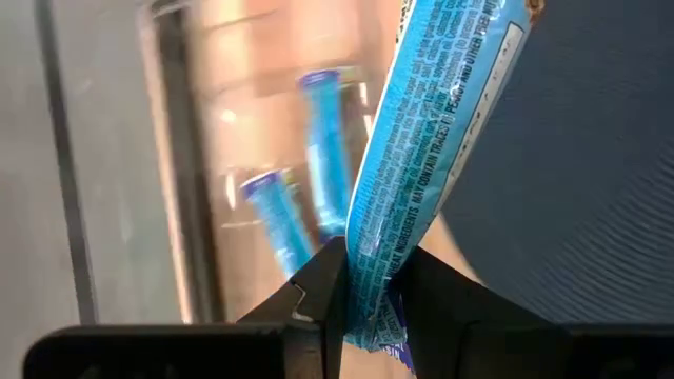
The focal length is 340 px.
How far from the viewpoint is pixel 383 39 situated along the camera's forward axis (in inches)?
10.19

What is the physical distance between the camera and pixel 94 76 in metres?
1.338

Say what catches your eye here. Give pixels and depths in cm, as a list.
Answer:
- bright blue granola bar (432,137): 7.4 cm

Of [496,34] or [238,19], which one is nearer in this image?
[496,34]

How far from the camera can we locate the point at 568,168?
0.232m

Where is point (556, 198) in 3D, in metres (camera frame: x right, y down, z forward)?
(0.150, 0.004, 0.234)

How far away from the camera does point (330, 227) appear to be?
0.830 ft

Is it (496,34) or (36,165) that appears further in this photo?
(36,165)

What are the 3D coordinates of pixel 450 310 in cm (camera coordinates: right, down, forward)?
(2.0, 2.1, 6.2)

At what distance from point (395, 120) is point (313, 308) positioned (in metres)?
0.043

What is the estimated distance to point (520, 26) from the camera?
0.068 metres

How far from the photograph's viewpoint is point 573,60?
0.230m

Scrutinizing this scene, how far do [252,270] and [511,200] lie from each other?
208mm

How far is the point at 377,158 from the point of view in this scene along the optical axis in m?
0.079

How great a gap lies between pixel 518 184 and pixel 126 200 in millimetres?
1435

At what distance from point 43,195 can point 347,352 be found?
66.42 inches

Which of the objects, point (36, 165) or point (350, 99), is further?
point (36, 165)

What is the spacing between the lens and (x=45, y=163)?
4.597 feet
